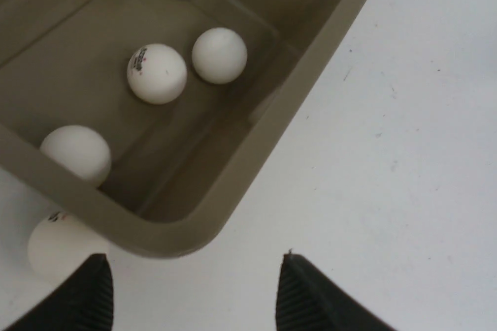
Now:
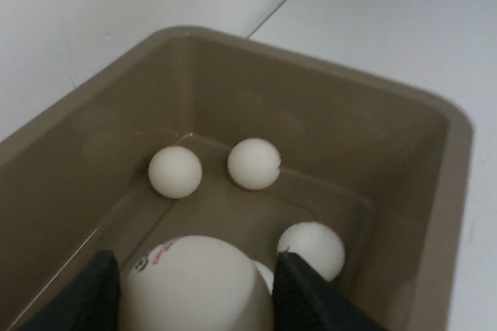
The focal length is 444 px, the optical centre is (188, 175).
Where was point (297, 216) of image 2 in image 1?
[215, 30]
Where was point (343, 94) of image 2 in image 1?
out of view
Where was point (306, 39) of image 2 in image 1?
out of view
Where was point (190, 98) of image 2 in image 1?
out of view
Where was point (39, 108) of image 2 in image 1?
out of view
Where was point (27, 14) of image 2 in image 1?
out of view
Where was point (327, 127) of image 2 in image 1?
out of view
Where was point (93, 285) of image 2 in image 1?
on the gripper
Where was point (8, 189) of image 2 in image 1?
out of view
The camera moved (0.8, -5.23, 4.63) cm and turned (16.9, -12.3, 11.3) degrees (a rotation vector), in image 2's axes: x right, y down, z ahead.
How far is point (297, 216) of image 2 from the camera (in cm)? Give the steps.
Match in image 1: (215, 30)
Lens distortion: small
Corrected for the turn = (215, 30) rotated by (-16.9, 12.3, -11.3) degrees = (293, 152)
Disparity in y = 152 - 216 = -64 px
Pixels from centre = 152 - 175 = -23 px
Depth = (focal length * move down - pixels from centre * move ahead) / disparity = (444 * (-5.23) - (-23) * 4.63) / (-64) = (-2322.12 - (-106.49)) / (-64) = -2215.63 / (-64) = 34.6 cm
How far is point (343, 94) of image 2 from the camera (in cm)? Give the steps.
Match in image 1: out of view, so can't triangulate
Depth: about 31.5 cm
